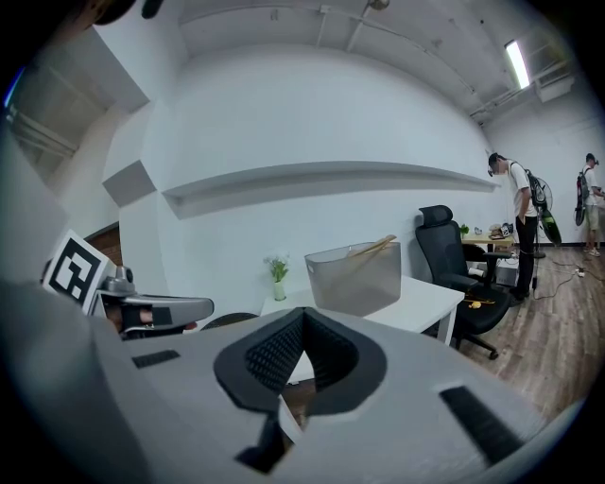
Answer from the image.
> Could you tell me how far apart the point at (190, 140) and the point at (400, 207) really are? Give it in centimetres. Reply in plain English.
Best guess: 162.0 cm.
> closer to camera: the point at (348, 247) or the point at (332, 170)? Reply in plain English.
The point at (348, 247) is the nearer one.
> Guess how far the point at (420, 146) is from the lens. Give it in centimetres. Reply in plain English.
94.0 cm.
